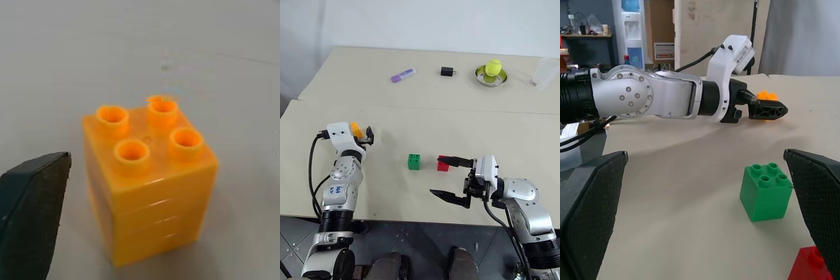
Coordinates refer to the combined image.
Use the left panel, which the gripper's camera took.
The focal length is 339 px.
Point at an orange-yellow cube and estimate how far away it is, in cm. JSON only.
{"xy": [148, 184], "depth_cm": 9.1}
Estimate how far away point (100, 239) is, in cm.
11.9
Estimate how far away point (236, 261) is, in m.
0.113
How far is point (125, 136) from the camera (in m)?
0.104
